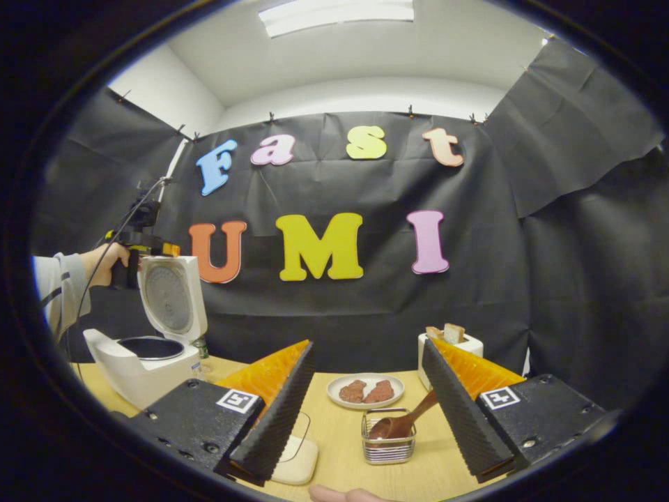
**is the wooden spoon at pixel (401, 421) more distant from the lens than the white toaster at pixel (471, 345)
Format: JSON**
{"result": false}

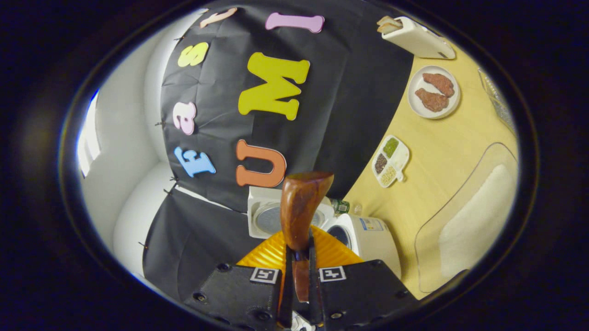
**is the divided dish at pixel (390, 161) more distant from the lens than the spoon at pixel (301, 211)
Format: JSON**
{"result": true}

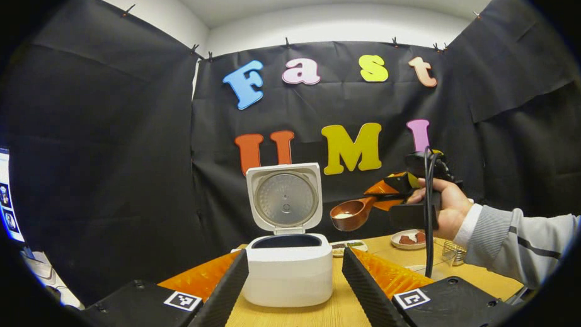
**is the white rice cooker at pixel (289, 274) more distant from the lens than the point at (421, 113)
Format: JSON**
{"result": false}

